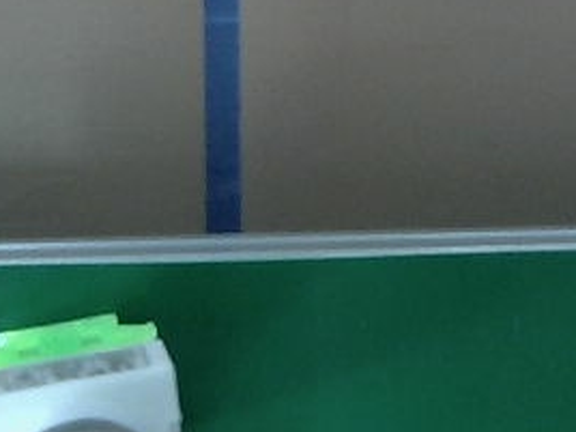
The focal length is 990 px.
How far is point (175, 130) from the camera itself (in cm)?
27.2

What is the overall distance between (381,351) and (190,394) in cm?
4.3

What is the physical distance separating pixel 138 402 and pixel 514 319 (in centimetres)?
8.7

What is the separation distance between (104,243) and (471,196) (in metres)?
0.120

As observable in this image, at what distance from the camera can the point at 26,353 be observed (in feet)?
0.656

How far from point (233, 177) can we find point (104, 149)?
37 millimetres

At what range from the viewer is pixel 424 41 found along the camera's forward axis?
281mm

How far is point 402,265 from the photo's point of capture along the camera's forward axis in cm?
21.9

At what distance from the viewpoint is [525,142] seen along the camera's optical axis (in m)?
0.292

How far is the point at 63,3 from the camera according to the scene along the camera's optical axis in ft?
0.853

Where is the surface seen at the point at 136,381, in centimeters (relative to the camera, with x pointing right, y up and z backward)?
(-2.9, -3.1, -19.0)

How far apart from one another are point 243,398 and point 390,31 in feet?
0.380

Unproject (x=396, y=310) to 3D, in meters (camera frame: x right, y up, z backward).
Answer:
(0.023, -0.020, -0.221)

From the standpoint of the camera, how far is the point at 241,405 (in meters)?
0.218

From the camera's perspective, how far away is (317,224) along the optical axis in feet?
0.934

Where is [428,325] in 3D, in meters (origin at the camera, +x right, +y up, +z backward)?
(0.031, -0.024, -0.223)

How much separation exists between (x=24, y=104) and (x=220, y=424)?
0.341 feet

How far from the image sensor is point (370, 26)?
0.277 meters
